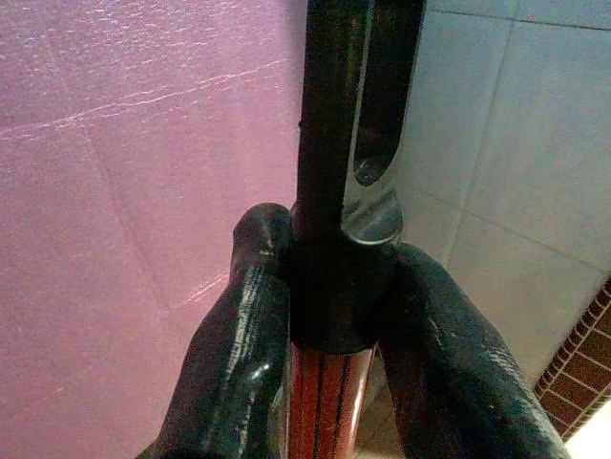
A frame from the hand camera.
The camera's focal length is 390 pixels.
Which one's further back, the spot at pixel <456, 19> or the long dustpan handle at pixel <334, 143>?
spot at pixel <456, 19>
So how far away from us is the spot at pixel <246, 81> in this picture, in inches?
10.3
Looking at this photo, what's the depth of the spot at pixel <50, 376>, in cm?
24.2
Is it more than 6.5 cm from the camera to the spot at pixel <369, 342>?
yep
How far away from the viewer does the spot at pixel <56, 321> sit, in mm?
230
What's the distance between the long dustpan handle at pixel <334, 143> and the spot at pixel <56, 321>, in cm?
23.8
